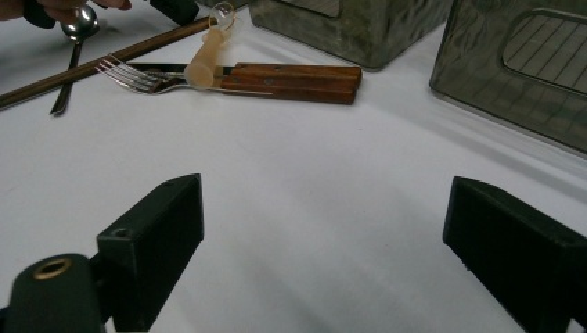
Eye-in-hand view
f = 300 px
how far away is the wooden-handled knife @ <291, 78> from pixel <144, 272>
Around 0.176 m.

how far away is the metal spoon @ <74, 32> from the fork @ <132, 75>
Around 0.124 m.

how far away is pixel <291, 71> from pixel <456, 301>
Around 0.171 m.

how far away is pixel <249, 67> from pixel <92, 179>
Around 0.132 m.

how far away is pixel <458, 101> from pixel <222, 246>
Around 0.167 m.

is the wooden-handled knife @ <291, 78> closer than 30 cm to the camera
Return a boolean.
True

